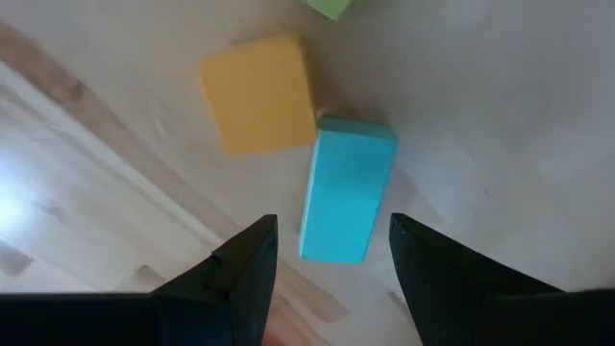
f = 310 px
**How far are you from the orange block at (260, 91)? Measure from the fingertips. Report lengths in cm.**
About 5.3 centimeters from the orange block at (260, 91).

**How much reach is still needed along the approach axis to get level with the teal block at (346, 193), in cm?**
1.5 centimeters more.

